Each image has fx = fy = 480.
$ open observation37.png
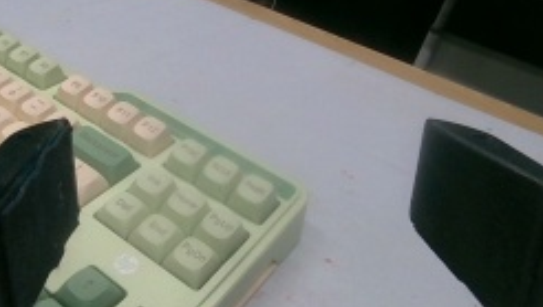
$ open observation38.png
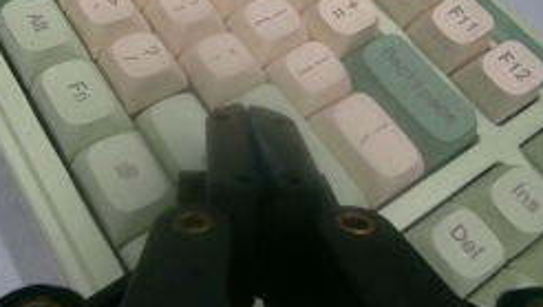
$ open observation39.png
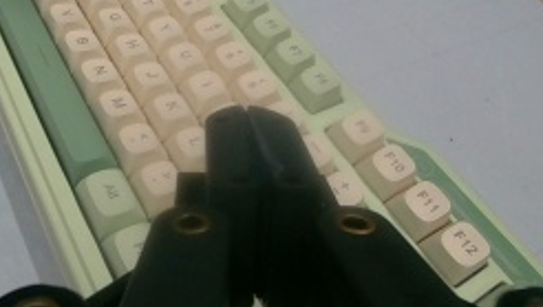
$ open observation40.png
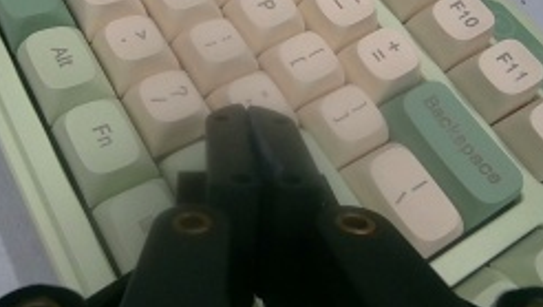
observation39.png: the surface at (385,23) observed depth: 32.6 cm
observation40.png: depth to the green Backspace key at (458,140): 12.2 cm
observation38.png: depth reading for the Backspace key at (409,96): 12.7 cm
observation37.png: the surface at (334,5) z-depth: 196.9 cm
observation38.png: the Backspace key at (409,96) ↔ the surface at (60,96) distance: 8.6 cm
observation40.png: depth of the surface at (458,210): 12.0 cm
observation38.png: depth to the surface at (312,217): 7.9 cm
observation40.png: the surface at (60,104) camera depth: 10.5 cm
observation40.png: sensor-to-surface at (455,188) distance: 11.9 cm
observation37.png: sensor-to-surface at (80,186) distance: 20.6 cm
